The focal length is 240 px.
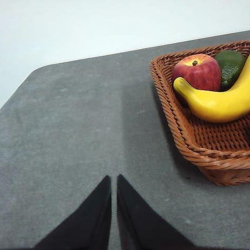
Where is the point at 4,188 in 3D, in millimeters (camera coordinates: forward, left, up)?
(297, 154, -81)

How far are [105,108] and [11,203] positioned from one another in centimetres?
22.6

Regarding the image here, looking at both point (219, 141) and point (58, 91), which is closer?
point (219, 141)

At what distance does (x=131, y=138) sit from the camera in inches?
13.65

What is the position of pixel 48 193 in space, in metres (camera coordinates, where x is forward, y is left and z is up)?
(0.280, 0.092, -0.081)

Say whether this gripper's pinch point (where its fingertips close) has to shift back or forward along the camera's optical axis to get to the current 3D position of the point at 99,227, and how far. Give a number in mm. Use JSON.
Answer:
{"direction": "back", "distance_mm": 40}

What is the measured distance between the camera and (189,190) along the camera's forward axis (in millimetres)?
255

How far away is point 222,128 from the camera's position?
12.57 inches

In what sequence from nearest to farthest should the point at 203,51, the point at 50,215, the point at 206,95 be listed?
the point at 50,215 → the point at 206,95 → the point at 203,51

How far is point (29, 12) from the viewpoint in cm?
64.8

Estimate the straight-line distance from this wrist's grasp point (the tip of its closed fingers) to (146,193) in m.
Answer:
0.146

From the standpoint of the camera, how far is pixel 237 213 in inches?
8.89

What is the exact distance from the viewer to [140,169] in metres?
0.290

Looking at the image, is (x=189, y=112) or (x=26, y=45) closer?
(x=189, y=112)

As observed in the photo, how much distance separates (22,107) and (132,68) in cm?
27.5

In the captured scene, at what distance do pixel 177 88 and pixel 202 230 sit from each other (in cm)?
16.2

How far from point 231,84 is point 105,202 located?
1.072 feet

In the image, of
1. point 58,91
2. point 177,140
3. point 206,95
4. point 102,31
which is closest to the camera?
point 177,140

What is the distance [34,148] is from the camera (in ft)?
1.183

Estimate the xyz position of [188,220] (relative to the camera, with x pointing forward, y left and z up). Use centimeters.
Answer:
(22.6, -5.9, -9.0)

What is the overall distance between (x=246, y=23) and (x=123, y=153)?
592 millimetres

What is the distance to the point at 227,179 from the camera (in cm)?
23.2

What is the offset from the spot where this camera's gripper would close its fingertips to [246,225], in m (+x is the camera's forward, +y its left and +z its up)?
(0.092, -0.112, -0.059)

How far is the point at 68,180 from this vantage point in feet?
0.962

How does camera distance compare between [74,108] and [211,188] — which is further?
[74,108]

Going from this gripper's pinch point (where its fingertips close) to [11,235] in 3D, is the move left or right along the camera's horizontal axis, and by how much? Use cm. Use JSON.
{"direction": "left", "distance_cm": 11.1}

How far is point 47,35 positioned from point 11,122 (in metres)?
0.345
